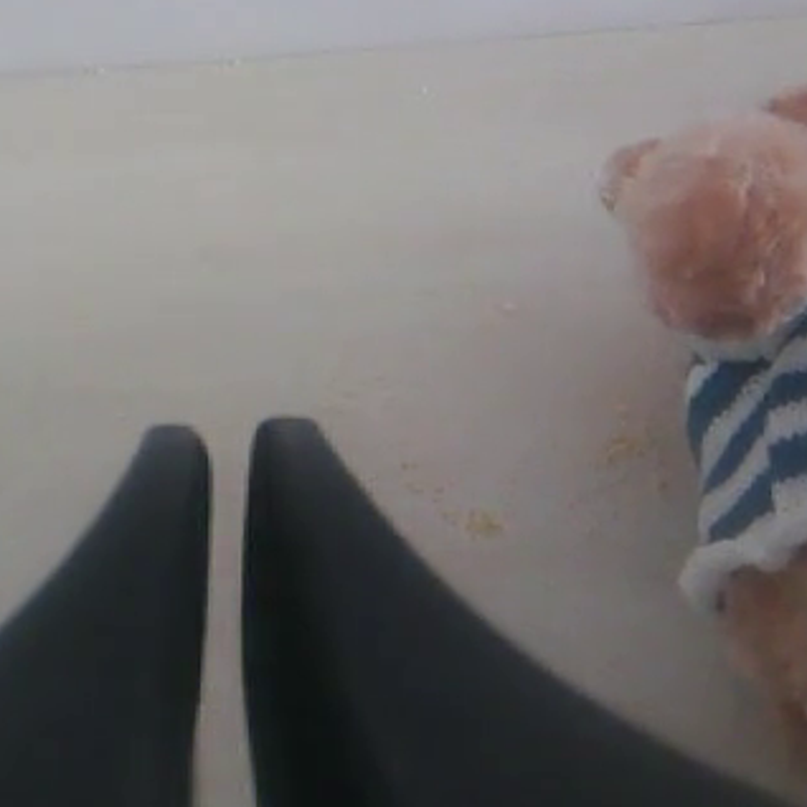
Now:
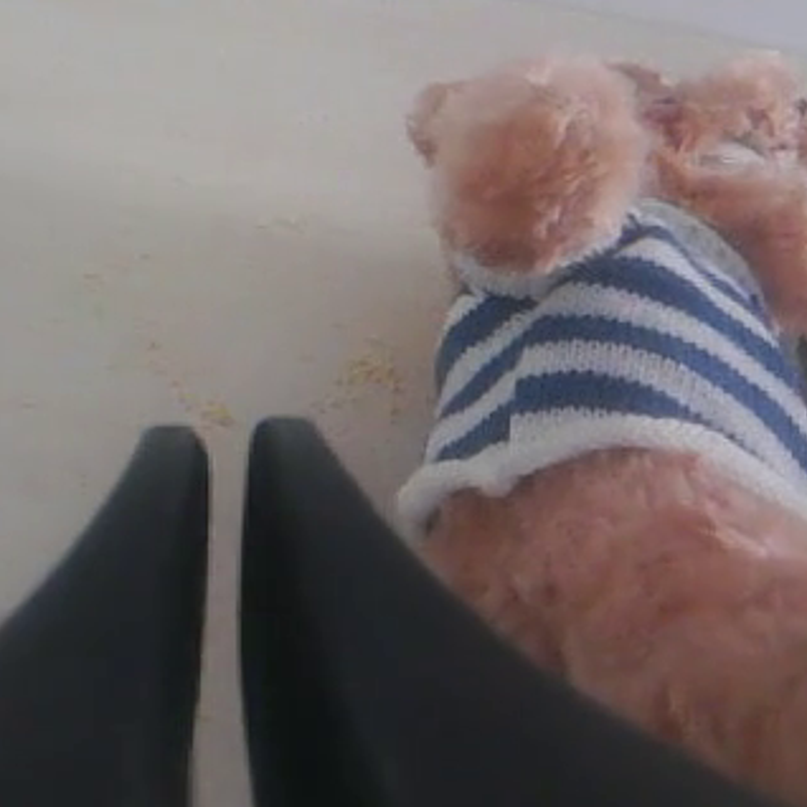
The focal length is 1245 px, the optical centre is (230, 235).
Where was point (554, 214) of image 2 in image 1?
[760, 279]
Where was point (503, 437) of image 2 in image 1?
[769, 508]
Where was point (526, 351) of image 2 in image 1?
[771, 414]
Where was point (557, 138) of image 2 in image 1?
[740, 206]
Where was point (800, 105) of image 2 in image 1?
out of view
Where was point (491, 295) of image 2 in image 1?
[722, 362]
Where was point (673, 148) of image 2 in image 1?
out of view
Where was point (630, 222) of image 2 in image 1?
out of view
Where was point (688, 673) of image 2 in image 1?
out of view
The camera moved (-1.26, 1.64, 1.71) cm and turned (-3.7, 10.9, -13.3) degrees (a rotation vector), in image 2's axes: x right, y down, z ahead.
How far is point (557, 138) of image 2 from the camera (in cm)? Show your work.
In image 1: (740, 206)
Lens distortion: small
Corrected for the turn = (740, 206) rotated by (3.7, -10.9, 13.3) degrees = (485, 215)
Parallax in y = 215 − 138 = 77 px
Pixels from centre = 215 − 235 = -20 px
Depth = (focal length × move down − pixels from centre × move ahead) ÷ parallax = (1245 × 1.64 − (-20) × 1.71) ÷ 77 = (2041.8 − (-34.2)) ÷ 77 = 2076 ÷ 77 = 27.0 cm
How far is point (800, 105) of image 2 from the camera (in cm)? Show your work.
In image 1: out of view, so can't triangulate
Estimated depth ≈ 37.2 cm
